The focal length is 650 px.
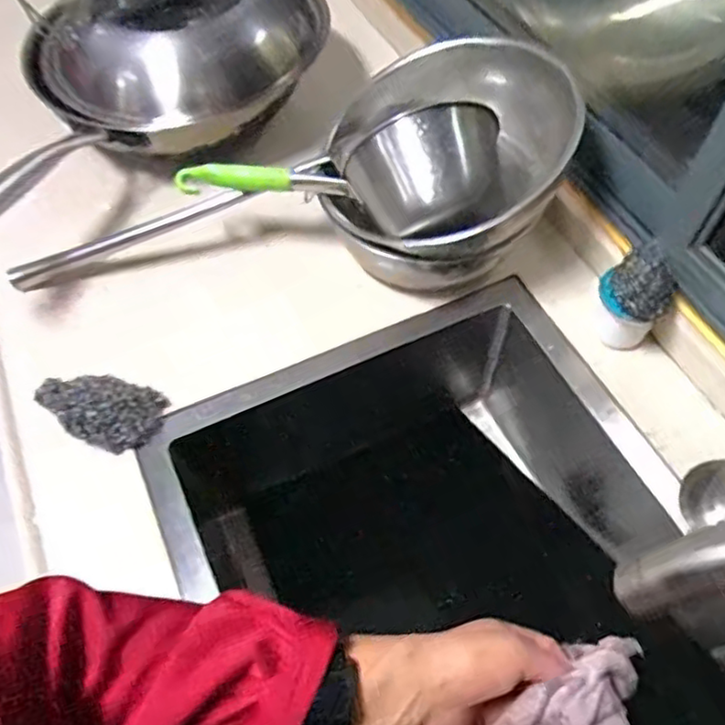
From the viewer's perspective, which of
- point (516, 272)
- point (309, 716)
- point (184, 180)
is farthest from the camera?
point (516, 272)

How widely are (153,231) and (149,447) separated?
0.219m

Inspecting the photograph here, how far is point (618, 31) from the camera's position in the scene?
718mm

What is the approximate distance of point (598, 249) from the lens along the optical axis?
66.9 centimetres

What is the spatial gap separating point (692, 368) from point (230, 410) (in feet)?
1.375

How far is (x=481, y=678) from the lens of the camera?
0.382 m

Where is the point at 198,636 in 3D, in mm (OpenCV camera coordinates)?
(-86, 144, 341)

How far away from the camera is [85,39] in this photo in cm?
69.3

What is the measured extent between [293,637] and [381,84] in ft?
1.764

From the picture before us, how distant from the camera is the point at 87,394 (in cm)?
56.6

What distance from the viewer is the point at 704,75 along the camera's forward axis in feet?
1.988

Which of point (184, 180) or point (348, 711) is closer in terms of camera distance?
point (348, 711)

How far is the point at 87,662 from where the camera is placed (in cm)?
32.3

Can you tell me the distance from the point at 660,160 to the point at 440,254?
0.875 feet

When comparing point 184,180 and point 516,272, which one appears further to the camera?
point 516,272

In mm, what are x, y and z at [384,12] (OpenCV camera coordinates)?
(35, -546, 1013)

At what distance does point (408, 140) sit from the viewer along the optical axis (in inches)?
20.68

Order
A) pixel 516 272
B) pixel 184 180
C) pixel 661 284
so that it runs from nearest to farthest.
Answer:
pixel 661 284 < pixel 184 180 < pixel 516 272

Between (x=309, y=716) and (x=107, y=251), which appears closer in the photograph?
(x=309, y=716)

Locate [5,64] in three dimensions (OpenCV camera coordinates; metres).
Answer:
(-0.644, -0.538, 1.173)

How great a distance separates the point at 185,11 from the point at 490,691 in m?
0.679

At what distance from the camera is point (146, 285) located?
2.296ft

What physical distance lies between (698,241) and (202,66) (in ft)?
1.713
